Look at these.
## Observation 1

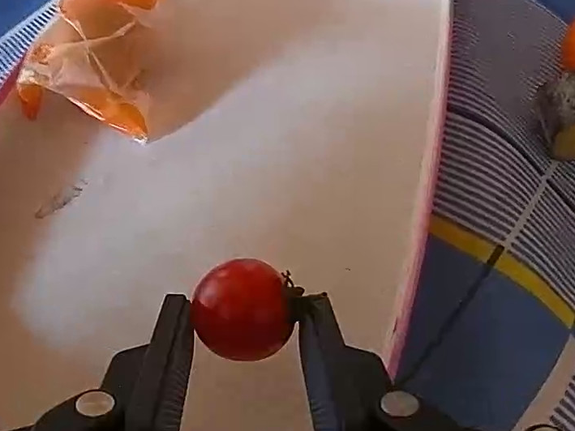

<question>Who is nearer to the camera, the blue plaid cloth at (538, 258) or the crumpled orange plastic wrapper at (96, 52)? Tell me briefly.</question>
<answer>It's the blue plaid cloth.</answer>
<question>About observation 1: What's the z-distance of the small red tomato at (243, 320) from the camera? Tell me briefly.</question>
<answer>I'd estimate 10.8 centimeters.</answer>
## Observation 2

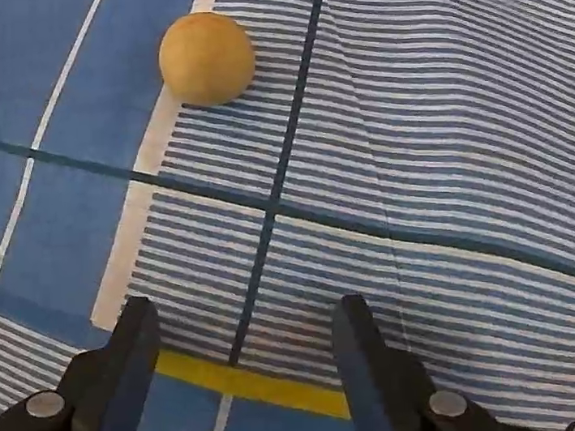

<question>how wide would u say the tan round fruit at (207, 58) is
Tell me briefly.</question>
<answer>Maybe 2.7 centimeters.</answer>
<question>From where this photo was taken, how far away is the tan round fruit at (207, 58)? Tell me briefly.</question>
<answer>12.7 centimeters or so.</answer>
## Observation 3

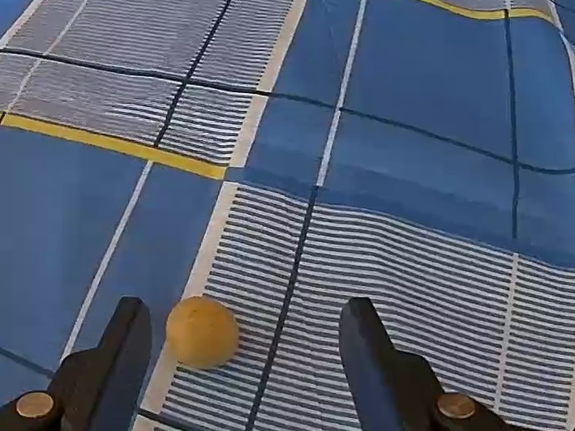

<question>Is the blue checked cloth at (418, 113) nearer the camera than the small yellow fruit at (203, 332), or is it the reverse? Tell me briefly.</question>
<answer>The small yellow fruit is closer.</answer>
